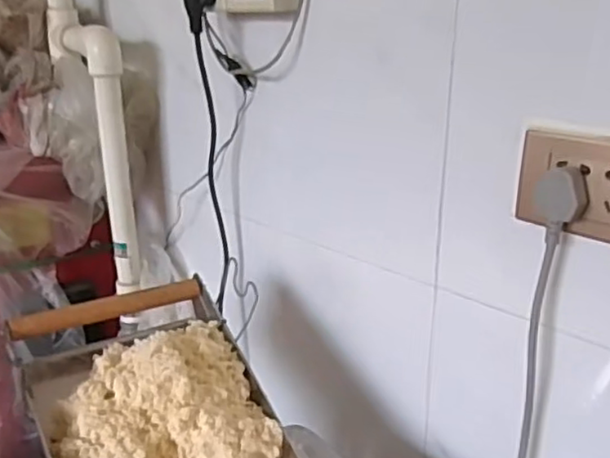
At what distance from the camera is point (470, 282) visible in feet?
1.839

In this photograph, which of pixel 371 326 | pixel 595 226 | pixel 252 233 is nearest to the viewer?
pixel 595 226

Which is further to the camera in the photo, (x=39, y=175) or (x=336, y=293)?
(x=39, y=175)

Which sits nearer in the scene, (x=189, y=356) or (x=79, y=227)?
(x=189, y=356)

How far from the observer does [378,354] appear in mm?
676

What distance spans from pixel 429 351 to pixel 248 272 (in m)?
0.278

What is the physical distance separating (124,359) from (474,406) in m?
0.313

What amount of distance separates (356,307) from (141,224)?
0.424 metres

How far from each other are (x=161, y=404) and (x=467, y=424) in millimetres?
275

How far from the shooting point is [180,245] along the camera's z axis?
923 mm

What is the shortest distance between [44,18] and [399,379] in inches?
26.03

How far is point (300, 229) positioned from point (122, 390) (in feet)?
0.879

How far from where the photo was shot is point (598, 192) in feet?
1.495

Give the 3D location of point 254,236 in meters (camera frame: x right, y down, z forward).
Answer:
(-0.062, 0.010, 0.793)

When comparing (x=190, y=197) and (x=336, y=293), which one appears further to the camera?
(x=190, y=197)

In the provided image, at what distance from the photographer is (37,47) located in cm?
89.2

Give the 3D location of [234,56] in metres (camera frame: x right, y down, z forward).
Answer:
(-0.079, -0.193, 0.732)

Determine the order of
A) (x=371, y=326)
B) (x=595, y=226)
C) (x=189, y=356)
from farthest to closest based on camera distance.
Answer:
(x=371, y=326), (x=189, y=356), (x=595, y=226)

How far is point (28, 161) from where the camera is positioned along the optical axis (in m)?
0.833

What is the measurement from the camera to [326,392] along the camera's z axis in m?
0.836

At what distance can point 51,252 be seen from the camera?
917 millimetres

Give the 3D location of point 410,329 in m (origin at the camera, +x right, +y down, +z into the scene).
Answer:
(0.104, 0.099, 0.634)

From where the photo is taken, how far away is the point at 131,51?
0.872 metres
